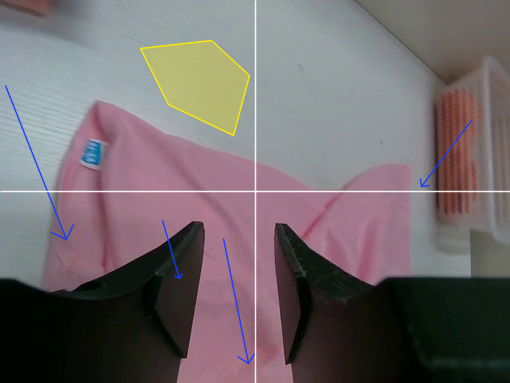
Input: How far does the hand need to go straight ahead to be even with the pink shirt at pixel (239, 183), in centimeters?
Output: Approx. 15 centimetres.
